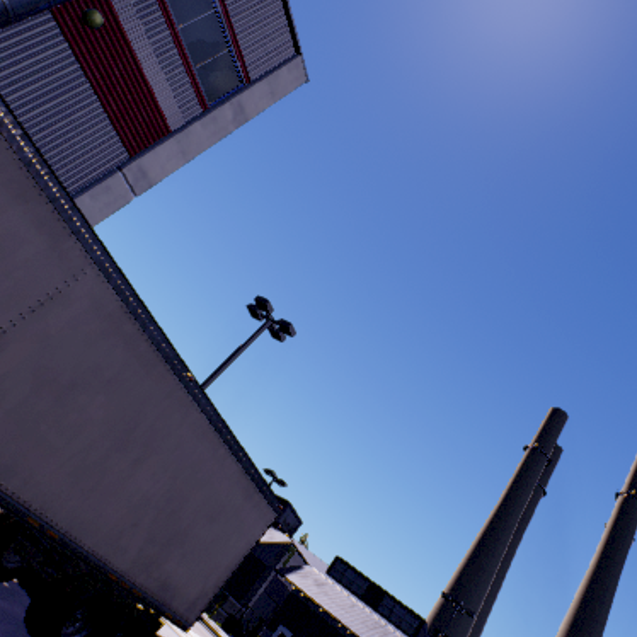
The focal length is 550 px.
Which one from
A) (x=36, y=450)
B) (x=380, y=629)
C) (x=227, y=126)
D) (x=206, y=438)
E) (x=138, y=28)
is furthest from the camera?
(x=380, y=629)

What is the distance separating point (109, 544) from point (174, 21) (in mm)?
12932

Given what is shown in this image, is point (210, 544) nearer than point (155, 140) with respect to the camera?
Yes

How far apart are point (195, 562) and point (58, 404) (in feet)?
16.1

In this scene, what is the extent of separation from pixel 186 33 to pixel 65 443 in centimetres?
1225

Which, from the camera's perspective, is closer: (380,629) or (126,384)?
(126,384)

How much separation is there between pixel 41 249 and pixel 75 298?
796 millimetres

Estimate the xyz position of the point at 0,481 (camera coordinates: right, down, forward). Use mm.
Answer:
(-3878, 1968, 7625)

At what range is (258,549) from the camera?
5212cm

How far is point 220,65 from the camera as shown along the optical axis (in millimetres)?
16648

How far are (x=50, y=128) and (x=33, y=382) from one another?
8.91 meters

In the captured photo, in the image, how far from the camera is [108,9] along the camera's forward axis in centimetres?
1366

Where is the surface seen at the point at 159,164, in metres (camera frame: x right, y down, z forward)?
(-4.46, -4.52, 16.11)

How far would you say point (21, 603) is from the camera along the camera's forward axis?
1058 cm

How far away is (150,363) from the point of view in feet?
28.4

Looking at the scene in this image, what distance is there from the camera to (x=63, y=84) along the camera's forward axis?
44.9 ft

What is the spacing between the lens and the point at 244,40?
54.9 feet

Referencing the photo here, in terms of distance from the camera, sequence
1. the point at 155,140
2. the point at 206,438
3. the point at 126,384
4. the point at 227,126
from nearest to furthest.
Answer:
1. the point at 126,384
2. the point at 206,438
3. the point at 155,140
4. the point at 227,126

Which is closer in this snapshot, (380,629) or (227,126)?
(227,126)

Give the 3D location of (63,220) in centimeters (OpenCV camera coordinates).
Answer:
(-298, -122, 692)

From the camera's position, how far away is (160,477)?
9654mm

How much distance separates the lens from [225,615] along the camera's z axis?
149 feet

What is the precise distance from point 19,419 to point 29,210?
266cm
